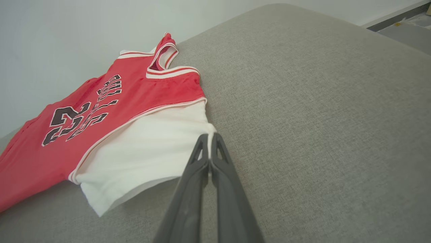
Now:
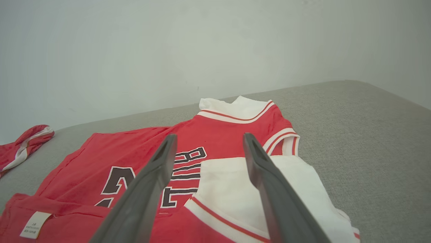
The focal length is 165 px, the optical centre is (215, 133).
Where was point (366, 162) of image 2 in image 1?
[254, 95]
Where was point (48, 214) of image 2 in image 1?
out of view
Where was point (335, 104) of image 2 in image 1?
[243, 37]
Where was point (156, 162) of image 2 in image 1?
on the gripper
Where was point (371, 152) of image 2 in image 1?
[262, 83]
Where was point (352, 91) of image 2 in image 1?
[265, 17]
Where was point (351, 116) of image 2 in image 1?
[253, 48]
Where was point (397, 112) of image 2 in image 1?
[300, 30]
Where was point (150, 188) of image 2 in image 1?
on the gripper
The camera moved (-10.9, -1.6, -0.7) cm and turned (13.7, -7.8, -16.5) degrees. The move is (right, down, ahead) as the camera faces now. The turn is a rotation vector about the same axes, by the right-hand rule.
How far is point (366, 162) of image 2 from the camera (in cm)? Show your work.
Match in image 1: (254, 95)
Lens distortion: too large to triangulate
Estimated depth ≈ 19.7 cm
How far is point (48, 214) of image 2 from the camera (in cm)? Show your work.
Match in image 1: out of view, so can't triangulate
Estimated depth ≈ 21.3 cm
